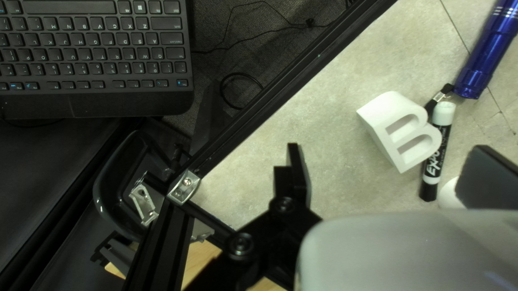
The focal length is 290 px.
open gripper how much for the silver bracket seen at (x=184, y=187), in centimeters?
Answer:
Measured across, the silver bracket seen at (x=184, y=187) comes to 2.1 cm.
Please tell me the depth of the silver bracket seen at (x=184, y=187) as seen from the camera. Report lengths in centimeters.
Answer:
The estimated depth of the silver bracket seen at (x=184, y=187) from the camera is 31.1 cm.
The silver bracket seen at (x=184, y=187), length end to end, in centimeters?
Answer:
The longest measurement of the silver bracket seen at (x=184, y=187) is around 3.7 cm.
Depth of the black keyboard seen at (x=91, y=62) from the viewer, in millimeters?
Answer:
In camera coordinates, the black keyboard seen at (x=91, y=62) has a depth of 407 mm.
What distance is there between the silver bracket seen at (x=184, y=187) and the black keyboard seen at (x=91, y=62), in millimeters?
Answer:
Measured point to point, the silver bracket seen at (x=184, y=187) and the black keyboard seen at (x=91, y=62) are 245 mm apart.
